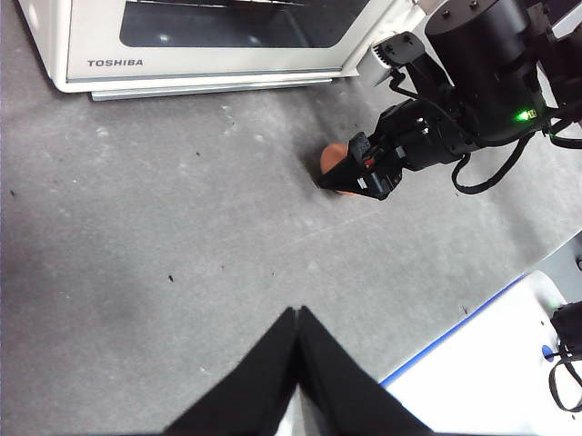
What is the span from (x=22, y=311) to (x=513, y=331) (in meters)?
0.482

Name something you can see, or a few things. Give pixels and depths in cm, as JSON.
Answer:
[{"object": "oven", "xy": [209, 45], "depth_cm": 34.5}, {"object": "egg", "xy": [333, 160], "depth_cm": 43.0}, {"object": "grey table", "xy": [136, 254], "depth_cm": 31.4}]

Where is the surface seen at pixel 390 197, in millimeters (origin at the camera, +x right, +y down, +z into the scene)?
(108, -25, 482)

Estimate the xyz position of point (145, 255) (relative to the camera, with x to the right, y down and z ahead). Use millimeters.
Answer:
(-116, 29, 317)

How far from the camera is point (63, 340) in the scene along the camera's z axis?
268mm

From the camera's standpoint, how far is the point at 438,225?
0.502m

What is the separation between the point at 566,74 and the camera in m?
0.271

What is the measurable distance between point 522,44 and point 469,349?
0.301m

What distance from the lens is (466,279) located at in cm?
48.3

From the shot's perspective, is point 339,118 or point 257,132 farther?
point 339,118

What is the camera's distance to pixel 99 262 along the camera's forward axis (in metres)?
0.299

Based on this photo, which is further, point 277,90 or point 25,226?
point 277,90

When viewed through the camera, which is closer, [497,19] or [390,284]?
[497,19]

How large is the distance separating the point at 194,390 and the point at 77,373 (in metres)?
0.076

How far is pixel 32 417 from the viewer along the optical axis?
24.4 cm

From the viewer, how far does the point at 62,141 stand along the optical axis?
0.325 meters

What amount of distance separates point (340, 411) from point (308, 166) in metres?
0.383

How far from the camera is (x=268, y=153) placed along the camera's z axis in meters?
0.423
